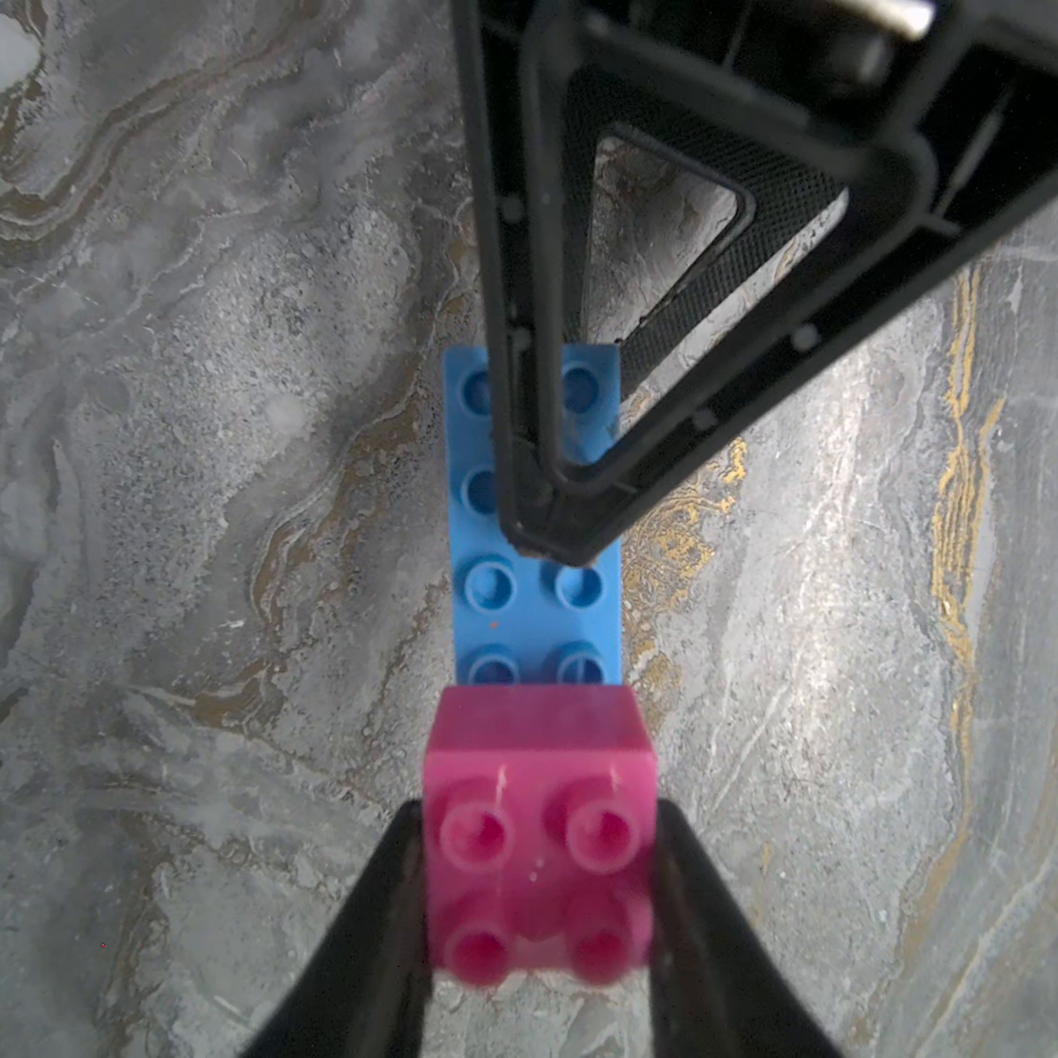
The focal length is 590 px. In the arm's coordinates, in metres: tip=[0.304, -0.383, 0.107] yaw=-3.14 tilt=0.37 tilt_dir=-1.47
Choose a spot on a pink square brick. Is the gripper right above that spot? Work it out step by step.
Pink square brick: at (534, 778)
Where the gripper would land: (545, 836)
Error right in the picture: about -0.001 m
Error up in the picture: about 0.019 m
Picture right, in the arm's axes = (cos(yaw), sin(yaw)) = (cos(-3.14), sin(-3.14)) = (-1.000, -0.002)
Picture up, in the arm's axes = (-sin(yaw), cos(yaw)) = (0.002, -1.000)
Move = error right * picture right + error up * picture up = -0.001 * (-1.000, -0.002) + 0.019 * (0.002, -1.000) = (0.001, -0.019) m
Goal = tip + move = (0.304, -0.383) + (0.001, -0.019) = (0.305, -0.402) m
Distance to move = sqrt(0.001^2 + (-0.019)^2) = 0.019 m
Lined up (within 0.02 m)? 0.019 < 0.02, so yes
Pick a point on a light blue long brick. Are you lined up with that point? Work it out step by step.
Light blue long brick: at (534, 597)
Where the gripper would land: (545, 836)
Error right in the picture: about -0.003 m
Error up in the picture: about 0.034 m
Picture right, in the arm's axes = (cos(yaw), sin(yaw)) = (cos(-3.14), sin(-3.14)) = (-1.000, -0.002)
Picture up, in the arm's axes = (-sin(yaw), cos(yaw)) = (0.002, -1.000)
Move = error right * picture right + error up * picture up = -0.003 * (-1.000, -0.002) + 0.034 * (0.002, -1.000) = (0.003, -0.034) m
Goal = tip + move = (0.304, -0.383) + (0.003, -0.034) = (0.307, -0.417) m
Distance to move = sqrt(0.003^2 + (-0.034)^2) = 0.034 m
Lined up (within 0.02 m)? 0.034 >= 0.02, so no
